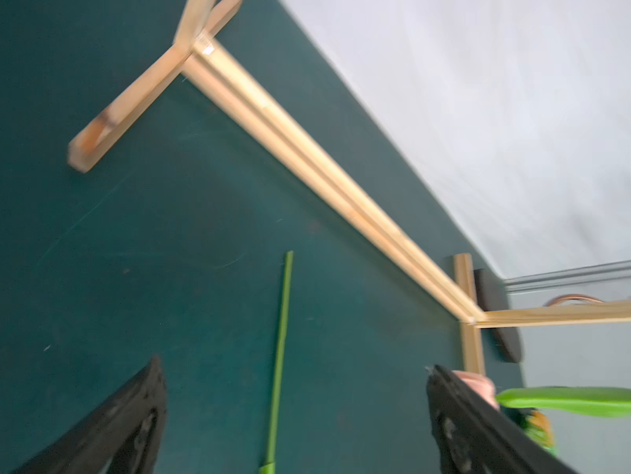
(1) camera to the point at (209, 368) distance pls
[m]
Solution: Around 0.194m.
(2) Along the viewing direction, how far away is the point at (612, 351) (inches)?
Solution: The point at (612, 351) sits about 25.3in away.
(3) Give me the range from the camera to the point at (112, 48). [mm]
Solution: That's 199mm.
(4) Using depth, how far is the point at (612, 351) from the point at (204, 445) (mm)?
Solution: They're about 877mm apart.
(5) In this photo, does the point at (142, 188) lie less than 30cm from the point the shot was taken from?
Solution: yes
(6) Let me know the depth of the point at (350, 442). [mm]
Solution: Somewhere near 266mm.
